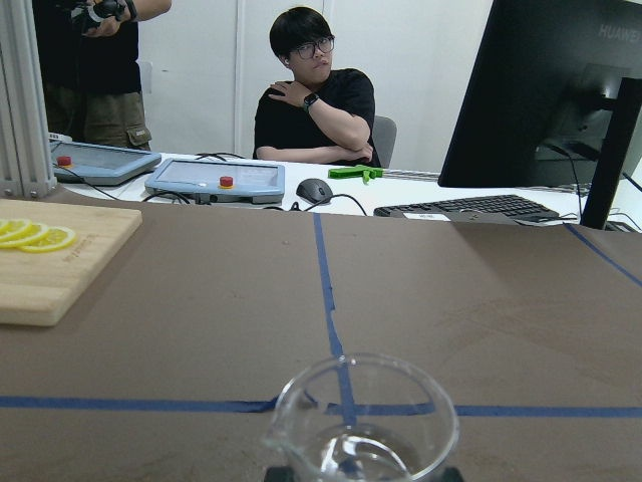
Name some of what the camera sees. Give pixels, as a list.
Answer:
- glass cup (361,428)

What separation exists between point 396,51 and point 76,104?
159.0 cm

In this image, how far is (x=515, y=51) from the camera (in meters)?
0.672

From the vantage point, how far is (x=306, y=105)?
60.59 inches

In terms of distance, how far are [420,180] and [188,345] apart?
103.6 cm

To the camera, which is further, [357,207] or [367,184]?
[367,184]

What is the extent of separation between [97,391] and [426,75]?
2454mm

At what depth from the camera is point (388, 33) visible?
237.1cm

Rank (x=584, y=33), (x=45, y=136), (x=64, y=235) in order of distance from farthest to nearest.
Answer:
(x=584, y=33) > (x=45, y=136) > (x=64, y=235)

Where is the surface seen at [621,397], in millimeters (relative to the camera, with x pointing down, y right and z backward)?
(128, 244, -376)

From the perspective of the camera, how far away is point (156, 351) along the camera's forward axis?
374 mm

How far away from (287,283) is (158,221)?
22.5 cm

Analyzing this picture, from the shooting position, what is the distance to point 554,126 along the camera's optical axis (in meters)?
0.775

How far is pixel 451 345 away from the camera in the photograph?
1.379 feet

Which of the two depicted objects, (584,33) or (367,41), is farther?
(367,41)

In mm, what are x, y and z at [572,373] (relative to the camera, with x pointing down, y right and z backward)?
(115, 216, -399)

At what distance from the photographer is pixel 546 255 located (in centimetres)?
63.7

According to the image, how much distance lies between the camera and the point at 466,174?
2.500 feet
